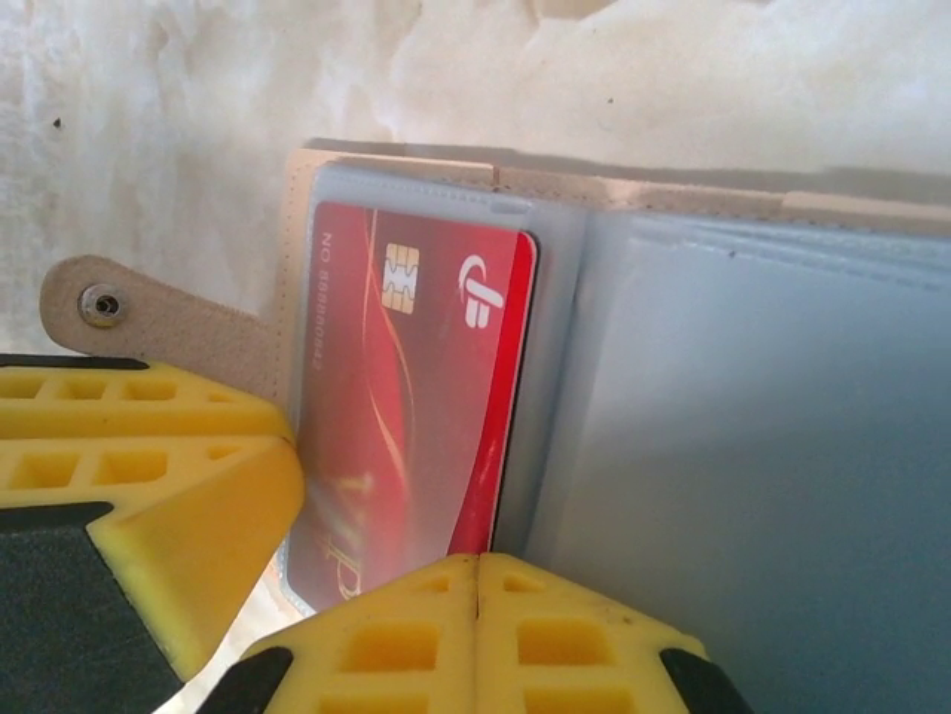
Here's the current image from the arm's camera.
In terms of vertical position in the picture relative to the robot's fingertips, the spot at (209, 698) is further down.
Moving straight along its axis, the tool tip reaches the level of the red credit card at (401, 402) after 1.9 cm.
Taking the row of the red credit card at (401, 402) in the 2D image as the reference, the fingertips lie below it.
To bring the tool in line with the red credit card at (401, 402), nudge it left.
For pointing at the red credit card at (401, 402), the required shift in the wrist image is up.
